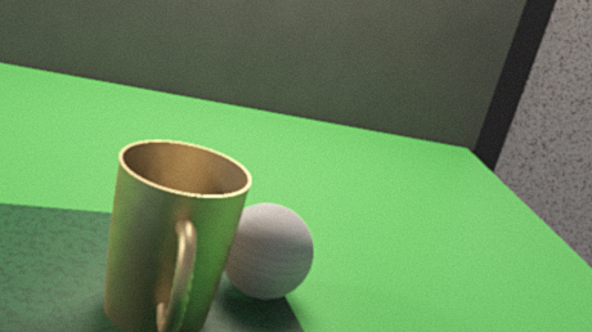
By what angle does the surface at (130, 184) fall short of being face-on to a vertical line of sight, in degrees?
~89 deg
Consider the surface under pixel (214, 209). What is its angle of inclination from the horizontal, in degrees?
~89 deg
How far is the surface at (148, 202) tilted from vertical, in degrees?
~1 deg
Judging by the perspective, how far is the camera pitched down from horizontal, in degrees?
~20 deg
